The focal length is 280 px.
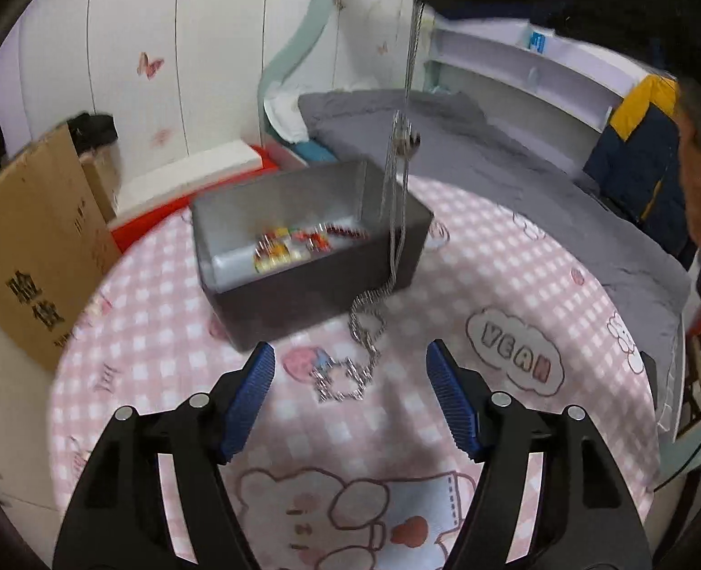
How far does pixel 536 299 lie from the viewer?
21.4 cm

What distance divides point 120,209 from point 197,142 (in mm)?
486

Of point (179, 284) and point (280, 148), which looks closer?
point (179, 284)

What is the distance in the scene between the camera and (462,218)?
0.28 metres

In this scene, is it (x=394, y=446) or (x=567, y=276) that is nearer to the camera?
(x=394, y=446)

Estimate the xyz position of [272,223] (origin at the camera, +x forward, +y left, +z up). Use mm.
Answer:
(221, 64, 50)

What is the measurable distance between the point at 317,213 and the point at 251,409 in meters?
0.18

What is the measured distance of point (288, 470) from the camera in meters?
0.12

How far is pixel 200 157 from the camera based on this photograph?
1004mm

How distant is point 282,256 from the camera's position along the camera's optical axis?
0.699 ft

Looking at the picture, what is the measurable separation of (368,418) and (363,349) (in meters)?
0.05

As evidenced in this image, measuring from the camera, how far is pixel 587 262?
572 mm

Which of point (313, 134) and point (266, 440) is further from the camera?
point (313, 134)

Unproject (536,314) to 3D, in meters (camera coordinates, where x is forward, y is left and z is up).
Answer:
(0.203, -0.161, -0.027)

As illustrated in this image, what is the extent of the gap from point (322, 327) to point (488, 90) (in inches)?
68.95

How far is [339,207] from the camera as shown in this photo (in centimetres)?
24.1

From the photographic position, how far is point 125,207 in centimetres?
76.5
